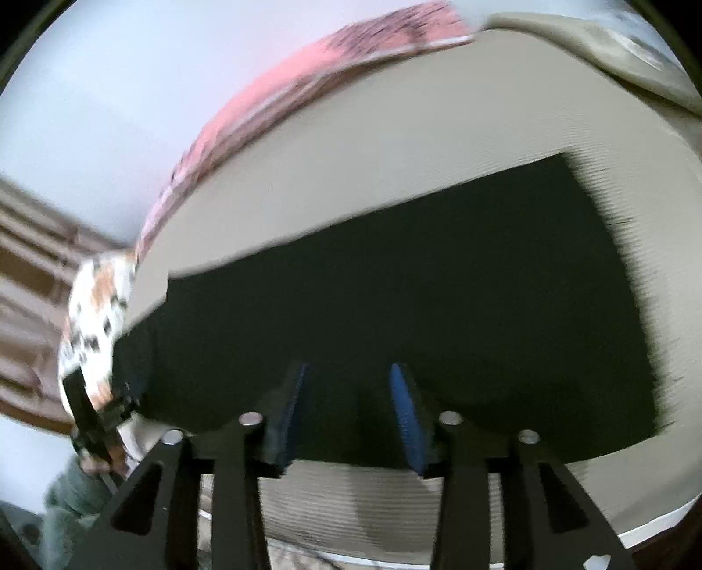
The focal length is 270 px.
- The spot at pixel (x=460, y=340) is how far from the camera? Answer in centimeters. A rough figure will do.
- 15 cm
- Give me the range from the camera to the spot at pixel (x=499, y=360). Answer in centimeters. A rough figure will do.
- 13 cm
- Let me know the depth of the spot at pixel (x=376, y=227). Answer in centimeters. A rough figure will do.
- 21 cm
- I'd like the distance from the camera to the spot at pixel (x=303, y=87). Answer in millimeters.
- 334 mm
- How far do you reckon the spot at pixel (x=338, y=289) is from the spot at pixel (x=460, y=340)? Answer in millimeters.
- 99 mm
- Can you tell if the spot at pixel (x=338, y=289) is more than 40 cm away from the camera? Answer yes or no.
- no
